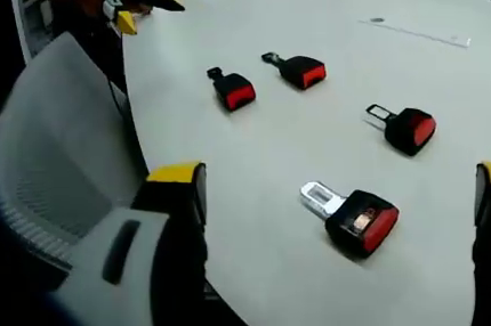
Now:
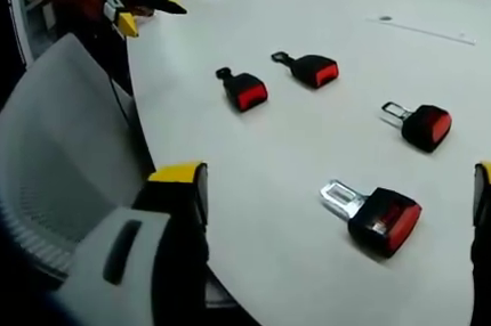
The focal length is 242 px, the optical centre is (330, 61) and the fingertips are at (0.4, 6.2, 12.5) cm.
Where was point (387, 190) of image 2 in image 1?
[364, 193]
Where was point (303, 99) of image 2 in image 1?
[290, 100]
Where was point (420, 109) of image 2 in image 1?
[404, 112]
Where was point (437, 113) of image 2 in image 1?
[421, 116]
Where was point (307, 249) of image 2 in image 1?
[286, 247]
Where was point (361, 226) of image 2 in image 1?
[337, 226]
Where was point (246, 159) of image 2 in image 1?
[233, 158]
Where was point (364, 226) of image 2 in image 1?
[340, 226]
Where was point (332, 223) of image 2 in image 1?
[311, 223]
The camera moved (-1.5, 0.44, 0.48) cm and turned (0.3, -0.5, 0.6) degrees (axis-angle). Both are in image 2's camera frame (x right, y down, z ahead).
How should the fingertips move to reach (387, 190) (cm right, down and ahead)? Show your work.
Same point in image 1: (364, 193)
Lens distortion: too large to triangulate
Depth by eye ≈ 17.2 cm
Right of the camera ≈ 4.7 cm
Down from the camera ≈ 10.6 cm
Offset = (right, down, depth) - fingertips = (4.7, 10.6, 17.2) - (0.4, 6.2, 12.5) = (4.3, 4.4, 4.7) cm
Between the fingers? no
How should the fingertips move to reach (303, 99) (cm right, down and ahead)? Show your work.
Same point in image 1: (290, 100)
Lens distortion: small
Corrected for the turn = (290, 100) rotated by (-0.3, 0.5, -0.6) degrees = (293, 102)
Disparity in x = 293 - 303 = -10 px
Pixels from centre = 293 - 330 = -37 px
Depth = (focal length × move right - pixels from centre × move ahead) / disparity = (242 × (-1.5) - (-37) × 0.48) / (-10) = (-363 - (-17.76)) / (-10) = -345.24 / (-10) = 34.5 cm
Right of the camera ≈ -3.9 cm
Down from the camera ≈ 5.6 cm
Offset = (right, down, depth) - fingertips = (-3.9, 5.6, 34.5) - (0.4, 6.2, 12.5) = (-4.3, -0.6, 22.0) cm
Between the fingers? no
